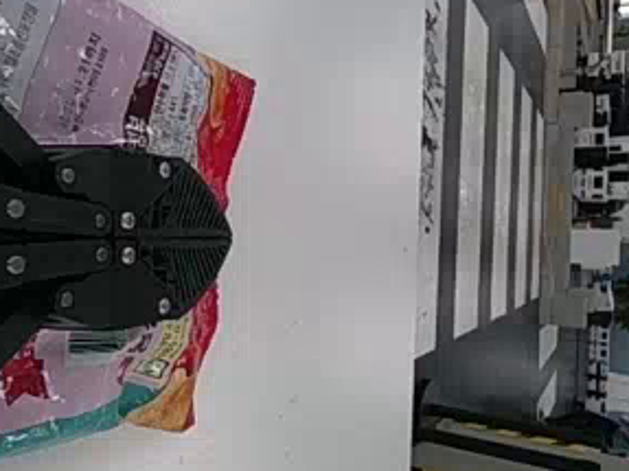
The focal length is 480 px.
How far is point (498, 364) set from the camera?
403.8cm

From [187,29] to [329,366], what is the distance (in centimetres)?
24.7

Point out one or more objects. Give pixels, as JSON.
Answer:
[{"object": "bag", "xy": [97, 77]}]

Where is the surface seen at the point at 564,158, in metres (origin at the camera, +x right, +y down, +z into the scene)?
(3.672, -1.132, 6.600)

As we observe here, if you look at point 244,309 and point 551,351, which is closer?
point 244,309

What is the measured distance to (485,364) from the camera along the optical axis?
11.972ft

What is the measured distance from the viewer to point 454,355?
9.837 feet

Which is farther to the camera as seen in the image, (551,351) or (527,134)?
(551,351)

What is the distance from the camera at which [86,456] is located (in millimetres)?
212

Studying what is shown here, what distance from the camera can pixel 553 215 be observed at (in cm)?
615.8

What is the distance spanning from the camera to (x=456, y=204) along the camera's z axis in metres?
2.93

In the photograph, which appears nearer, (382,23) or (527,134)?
(382,23)

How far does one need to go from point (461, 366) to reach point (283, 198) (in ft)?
10.26

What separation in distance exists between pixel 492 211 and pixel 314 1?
3.62m

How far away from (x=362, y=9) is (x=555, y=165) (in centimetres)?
672.4

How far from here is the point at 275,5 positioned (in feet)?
0.99

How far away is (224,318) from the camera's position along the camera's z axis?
10.86 inches

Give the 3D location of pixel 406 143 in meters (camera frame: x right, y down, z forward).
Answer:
(0.093, -0.092, 0.468)
